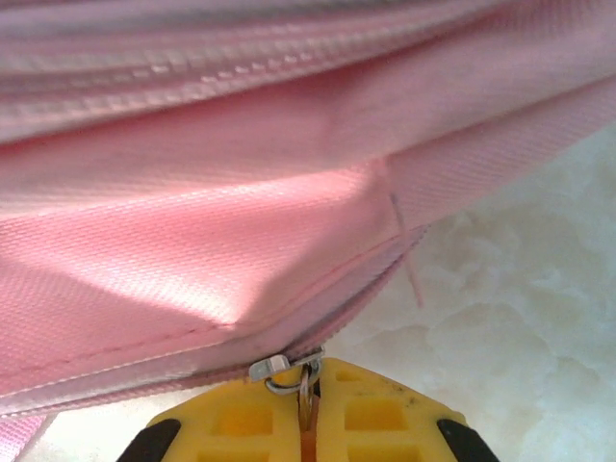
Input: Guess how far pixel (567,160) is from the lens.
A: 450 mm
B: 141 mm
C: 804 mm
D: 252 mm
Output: B: 141 mm
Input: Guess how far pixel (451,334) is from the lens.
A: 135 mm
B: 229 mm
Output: A: 135 mm
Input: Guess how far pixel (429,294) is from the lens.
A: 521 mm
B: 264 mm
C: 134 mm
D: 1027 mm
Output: C: 134 mm
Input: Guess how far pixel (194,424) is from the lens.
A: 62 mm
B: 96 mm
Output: A: 62 mm
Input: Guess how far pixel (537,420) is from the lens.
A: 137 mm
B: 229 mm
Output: A: 137 mm
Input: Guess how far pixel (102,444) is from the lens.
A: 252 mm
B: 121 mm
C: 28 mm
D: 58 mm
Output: B: 121 mm
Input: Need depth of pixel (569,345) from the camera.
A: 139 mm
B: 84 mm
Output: A: 139 mm
